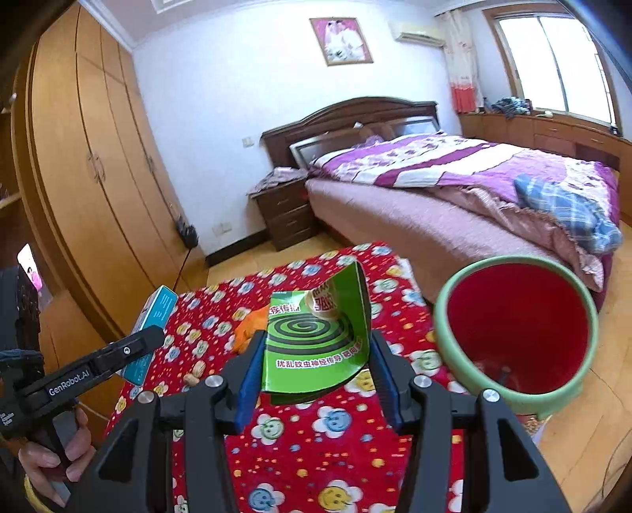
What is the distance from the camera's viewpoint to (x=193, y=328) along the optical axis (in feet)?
1.45

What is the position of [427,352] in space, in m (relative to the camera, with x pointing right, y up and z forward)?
(0.126, -0.089, 0.245)

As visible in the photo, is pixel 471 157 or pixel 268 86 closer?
pixel 471 157

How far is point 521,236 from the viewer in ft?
1.58

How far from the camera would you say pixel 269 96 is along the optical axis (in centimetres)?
172.3

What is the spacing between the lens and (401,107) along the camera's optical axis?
2078 millimetres

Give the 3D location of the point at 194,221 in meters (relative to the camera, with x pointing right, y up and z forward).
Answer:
(-1.114, 0.487, 1.984)

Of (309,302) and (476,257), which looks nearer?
(309,302)

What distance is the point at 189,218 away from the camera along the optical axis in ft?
6.39

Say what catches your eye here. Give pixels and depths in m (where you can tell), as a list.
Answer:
- bed (454,197): 0.774 m
- green mosquito-coil carton (316,339): 0.115 m
- medicine box (160,308): 0.171 m
- wardrobe (91,178)

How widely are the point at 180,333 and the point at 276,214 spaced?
5.130 ft

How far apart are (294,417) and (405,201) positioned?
3.107 ft

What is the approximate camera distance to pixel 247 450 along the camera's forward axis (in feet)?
0.69

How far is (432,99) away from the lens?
215.8 cm

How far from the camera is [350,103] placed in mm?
1922

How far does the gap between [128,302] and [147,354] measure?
0.82m

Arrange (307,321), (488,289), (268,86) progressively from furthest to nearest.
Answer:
(268,86), (488,289), (307,321)

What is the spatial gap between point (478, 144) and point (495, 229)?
5.424 ft
